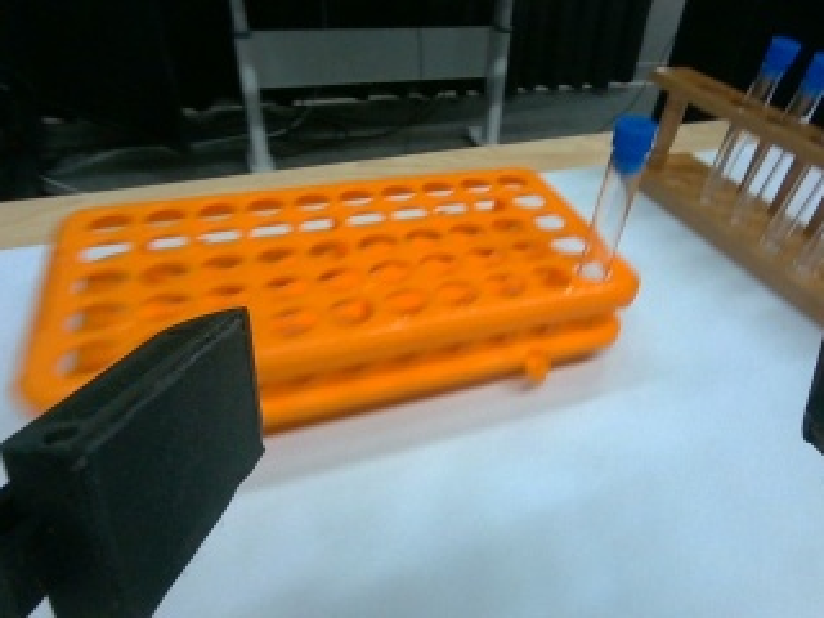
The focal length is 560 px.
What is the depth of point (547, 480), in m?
0.228
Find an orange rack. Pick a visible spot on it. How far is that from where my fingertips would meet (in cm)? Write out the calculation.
Where the fingertips would meet: pixel (526, 347), depth ≈ 11.4 cm
Orange rack: pixel (320, 271), depth ≈ 23.9 cm
Forward = object depth - fingertip depth = 23.9 - 11.4 = 12.5 cm
Right of the fingertips ≈ -7.7 cm
Down from the fingertips ≈ -2.4 cm
Distance = sqrt(forward^2 + right^2 + down^2) = sqrt(12.5^2 + (-7.7)^2 + (-2.4)^2) = 14.9 cm
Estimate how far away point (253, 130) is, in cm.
156.9
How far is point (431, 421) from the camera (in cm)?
24.5
